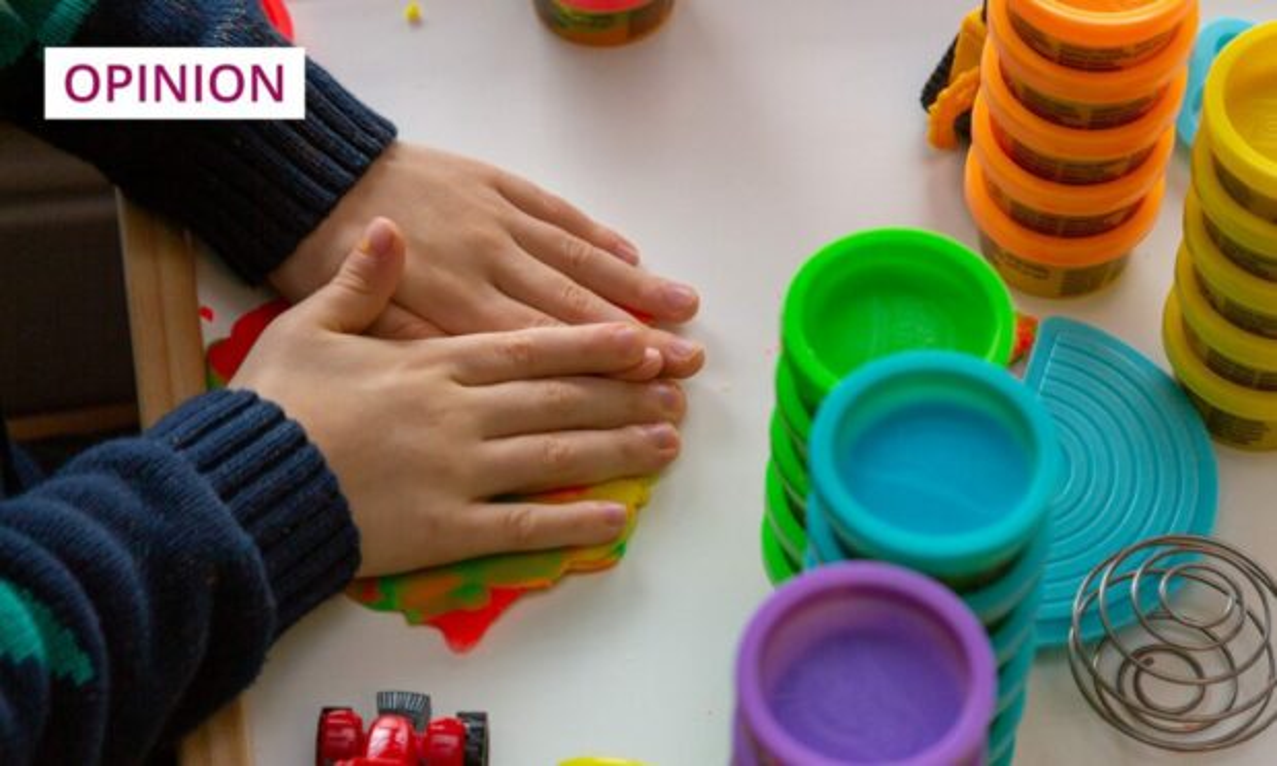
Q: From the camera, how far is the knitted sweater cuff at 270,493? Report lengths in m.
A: 0.713 metres.
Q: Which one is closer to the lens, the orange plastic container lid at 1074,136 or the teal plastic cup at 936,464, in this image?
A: The teal plastic cup.
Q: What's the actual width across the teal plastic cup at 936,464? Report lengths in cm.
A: 6.3 centimetres.
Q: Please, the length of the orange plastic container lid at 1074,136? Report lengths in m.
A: 0.053 metres.
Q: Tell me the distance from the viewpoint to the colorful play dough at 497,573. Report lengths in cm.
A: 73.5 centimetres.
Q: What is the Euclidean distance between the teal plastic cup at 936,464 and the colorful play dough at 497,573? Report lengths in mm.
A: 166 millimetres.
